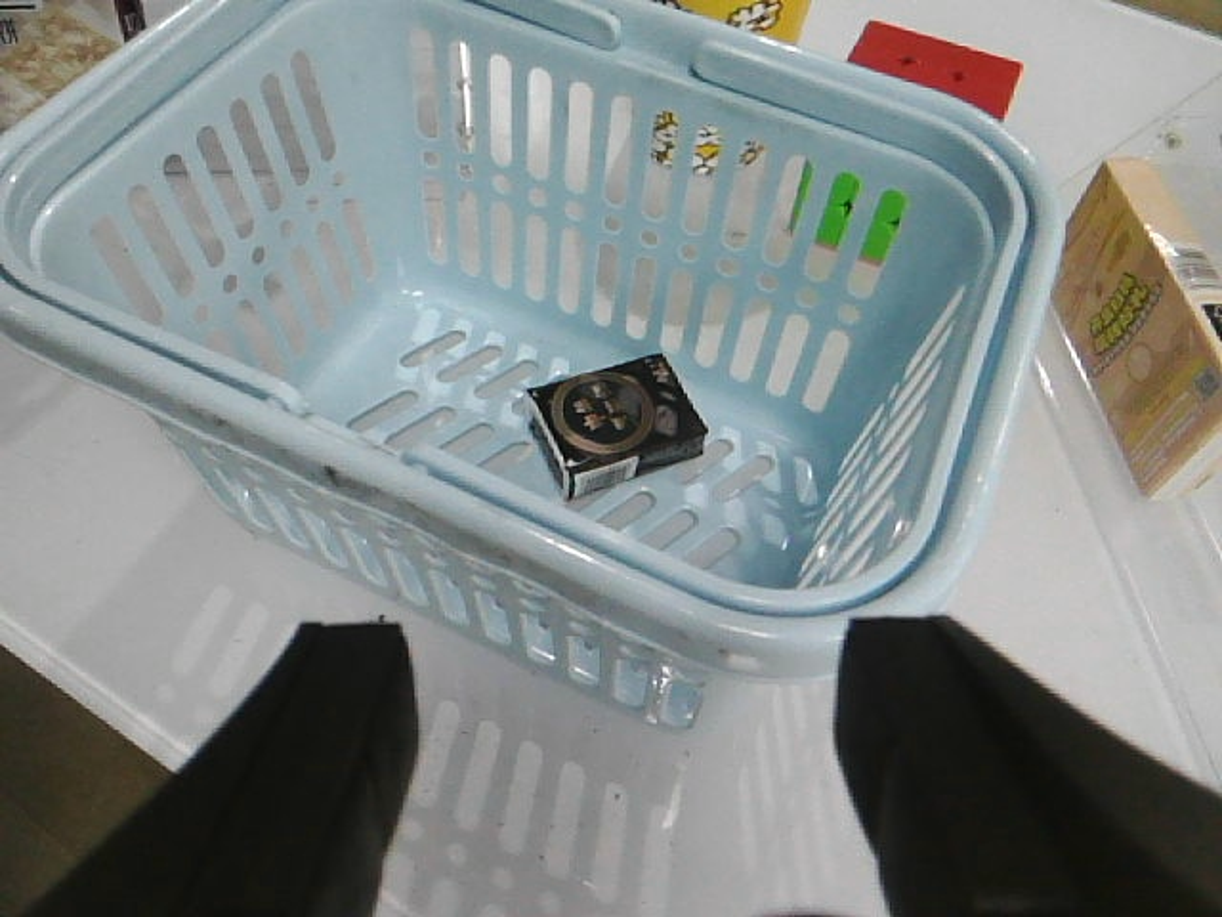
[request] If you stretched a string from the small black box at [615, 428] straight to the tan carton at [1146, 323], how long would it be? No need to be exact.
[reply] 0.26 meters.
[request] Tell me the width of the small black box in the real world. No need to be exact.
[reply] 0.07 meters.
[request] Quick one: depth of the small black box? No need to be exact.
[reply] 0.44 meters.
